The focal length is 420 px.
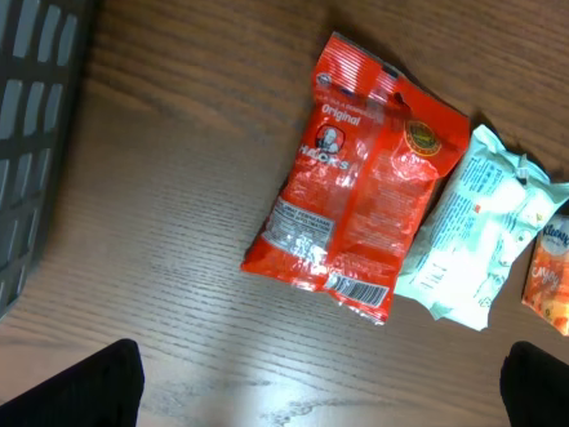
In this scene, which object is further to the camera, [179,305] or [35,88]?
[179,305]

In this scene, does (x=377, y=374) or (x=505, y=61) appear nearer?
(x=505, y=61)

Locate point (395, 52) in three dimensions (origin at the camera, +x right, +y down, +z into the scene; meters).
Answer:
(0.075, -0.108, 0.276)

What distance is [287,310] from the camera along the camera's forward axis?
0.315m

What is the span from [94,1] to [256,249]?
0.182 metres

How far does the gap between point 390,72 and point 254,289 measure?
0.582ft

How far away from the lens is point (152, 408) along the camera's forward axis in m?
0.333

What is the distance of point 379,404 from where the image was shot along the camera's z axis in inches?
13.13

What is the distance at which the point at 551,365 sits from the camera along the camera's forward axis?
75 mm

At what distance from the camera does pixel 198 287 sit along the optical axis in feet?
1.022

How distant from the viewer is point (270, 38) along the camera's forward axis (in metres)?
0.275

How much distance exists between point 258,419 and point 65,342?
158 mm

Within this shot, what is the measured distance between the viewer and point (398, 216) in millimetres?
267

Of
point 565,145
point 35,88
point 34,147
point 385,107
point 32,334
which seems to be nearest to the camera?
point 35,88

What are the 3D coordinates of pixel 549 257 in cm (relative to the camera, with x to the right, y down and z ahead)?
(18.8, 3.1, 28.3)

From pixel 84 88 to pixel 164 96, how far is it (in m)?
0.051

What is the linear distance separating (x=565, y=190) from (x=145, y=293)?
1.007ft

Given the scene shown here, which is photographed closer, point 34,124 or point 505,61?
point 34,124

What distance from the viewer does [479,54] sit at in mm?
276

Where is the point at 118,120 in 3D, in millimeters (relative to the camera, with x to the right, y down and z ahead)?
(-109, -61, 286)

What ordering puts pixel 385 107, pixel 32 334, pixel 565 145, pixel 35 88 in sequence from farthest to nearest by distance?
pixel 32 334 > pixel 565 145 > pixel 385 107 > pixel 35 88

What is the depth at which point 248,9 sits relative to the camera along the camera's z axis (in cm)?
27.1

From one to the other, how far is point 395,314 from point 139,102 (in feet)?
0.777
